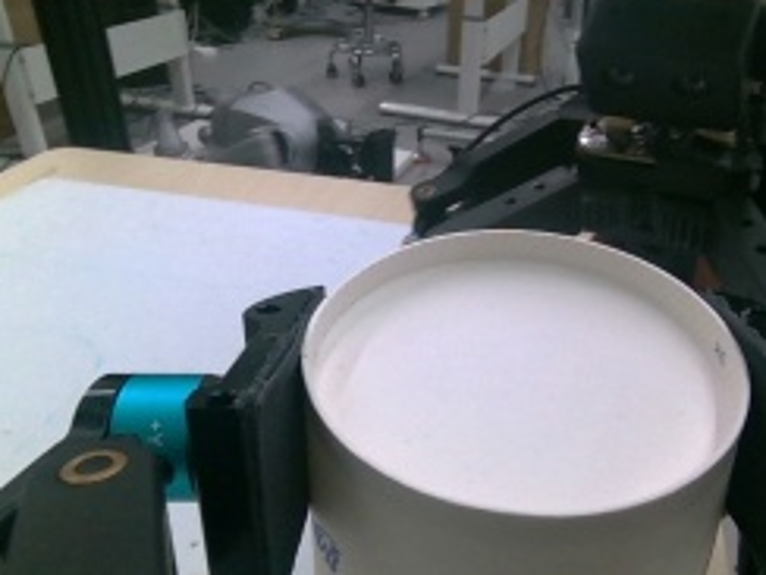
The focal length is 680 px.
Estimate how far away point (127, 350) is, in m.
0.37
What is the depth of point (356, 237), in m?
0.50
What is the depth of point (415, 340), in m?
0.09
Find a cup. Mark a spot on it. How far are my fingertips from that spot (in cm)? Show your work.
Where the fingertips would meet: pixel (503, 377), depth: about 11.4 cm
Cup: pixel (525, 372), depth: about 9.0 cm
Forward = object depth - fingertip depth = 9.0 - 11.4 = -2.4 cm
Right of the fingertips: about 0.1 cm
Down from the fingertips: about -0.2 cm
Distance = sqrt(forward^2 + right^2 + down^2) = sqrt((-2.4)^2 + 0.1^2 + (-0.2)^2) = 2.4 cm
